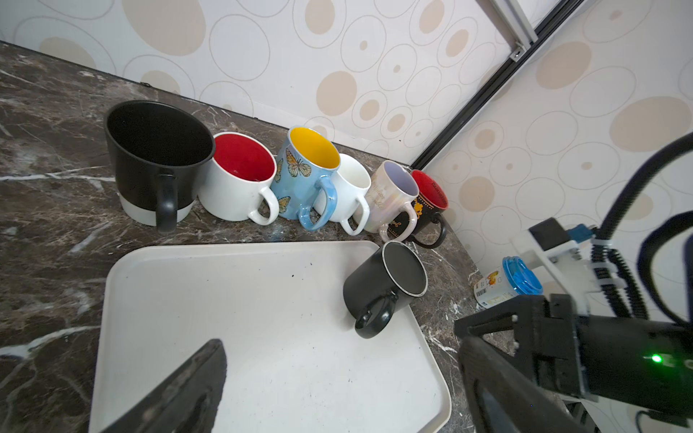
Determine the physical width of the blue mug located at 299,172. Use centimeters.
8

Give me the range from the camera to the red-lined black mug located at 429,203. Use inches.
18

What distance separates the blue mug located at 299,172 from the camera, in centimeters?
33

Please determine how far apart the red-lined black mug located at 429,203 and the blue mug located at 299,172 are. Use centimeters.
27

